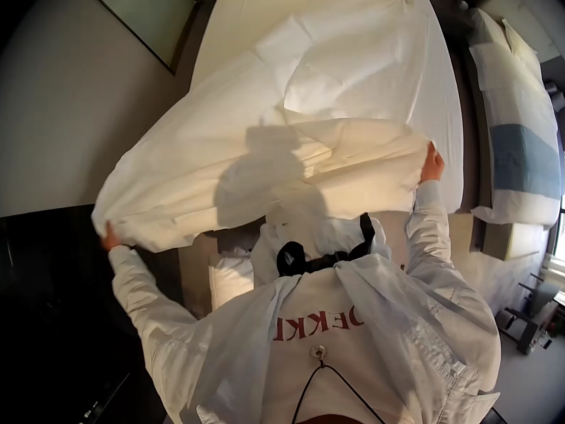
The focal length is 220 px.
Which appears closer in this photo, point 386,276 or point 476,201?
point 386,276

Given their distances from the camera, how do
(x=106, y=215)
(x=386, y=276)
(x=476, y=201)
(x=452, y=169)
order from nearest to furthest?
(x=386, y=276) → (x=106, y=215) → (x=452, y=169) → (x=476, y=201)

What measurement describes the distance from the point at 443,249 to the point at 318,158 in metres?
0.39

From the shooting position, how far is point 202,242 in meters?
1.43

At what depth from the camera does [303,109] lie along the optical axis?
681 millimetres

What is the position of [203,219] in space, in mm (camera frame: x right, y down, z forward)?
(-261, 26, 677)

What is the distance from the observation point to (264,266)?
492mm

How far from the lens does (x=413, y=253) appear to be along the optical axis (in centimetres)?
39.7

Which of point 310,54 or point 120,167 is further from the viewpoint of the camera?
point 310,54

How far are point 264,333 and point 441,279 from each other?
0.801 feet

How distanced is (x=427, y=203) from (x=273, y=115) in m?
0.52

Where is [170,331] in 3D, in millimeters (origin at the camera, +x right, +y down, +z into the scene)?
(-176, 184, 264)

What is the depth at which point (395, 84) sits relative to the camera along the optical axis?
70.8 cm

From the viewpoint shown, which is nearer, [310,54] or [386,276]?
[386,276]

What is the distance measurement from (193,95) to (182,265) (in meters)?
1.24

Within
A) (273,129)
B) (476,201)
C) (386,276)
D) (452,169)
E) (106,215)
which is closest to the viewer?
(386,276)

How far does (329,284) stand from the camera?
0.30 metres

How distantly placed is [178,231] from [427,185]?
67.0cm

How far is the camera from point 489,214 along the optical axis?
0.98 metres

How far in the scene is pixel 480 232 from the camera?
4.141 feet

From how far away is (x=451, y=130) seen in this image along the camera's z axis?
738 millimetres

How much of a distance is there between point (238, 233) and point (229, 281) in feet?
1.77

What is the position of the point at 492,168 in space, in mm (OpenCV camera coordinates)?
(1522, -314, 987)
